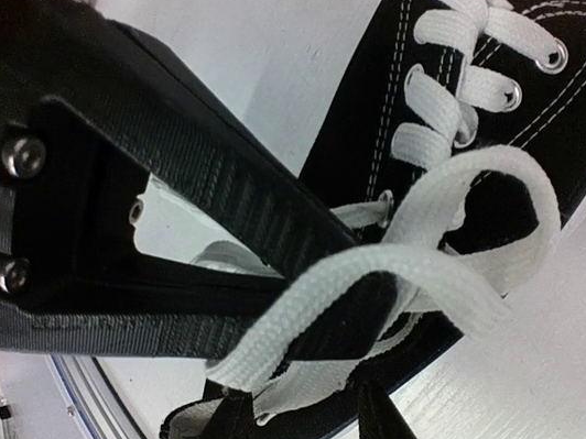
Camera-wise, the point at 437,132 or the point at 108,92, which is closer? point at 108,92
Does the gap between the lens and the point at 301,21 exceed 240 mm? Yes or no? no
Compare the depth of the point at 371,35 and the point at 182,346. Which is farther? point at 371,35
